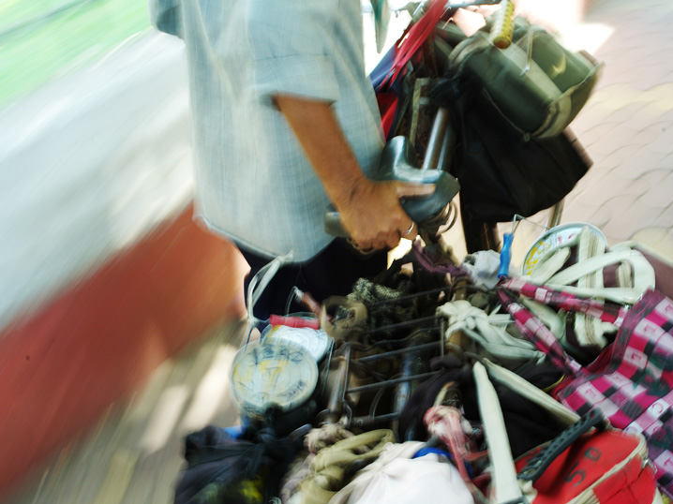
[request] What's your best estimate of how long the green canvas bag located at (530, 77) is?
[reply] ~251 mm
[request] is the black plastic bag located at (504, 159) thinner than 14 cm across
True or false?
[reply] false
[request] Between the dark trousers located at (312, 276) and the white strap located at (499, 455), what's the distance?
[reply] ~592 mm
